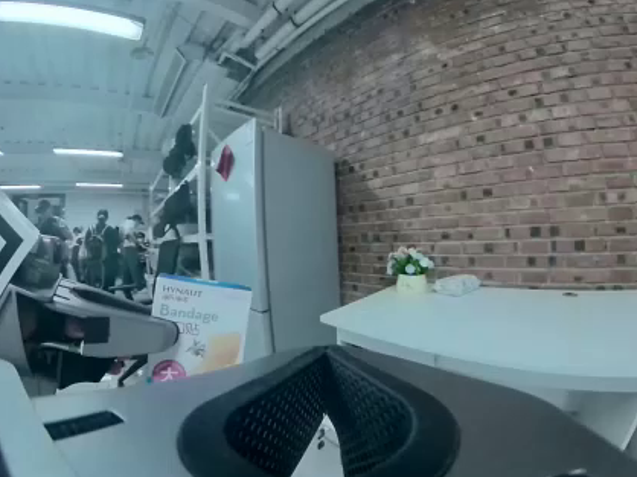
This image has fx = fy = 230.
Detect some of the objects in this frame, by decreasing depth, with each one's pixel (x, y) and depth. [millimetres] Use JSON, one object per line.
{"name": "white metal shelf", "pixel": [211, 122], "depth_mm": 1267}
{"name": "gray refrigerator", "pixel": [275, 232], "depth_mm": 961}
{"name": "potted flower", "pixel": [410, 267], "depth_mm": 848}
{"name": "white rolled towel", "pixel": [457, 284], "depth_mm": 795}

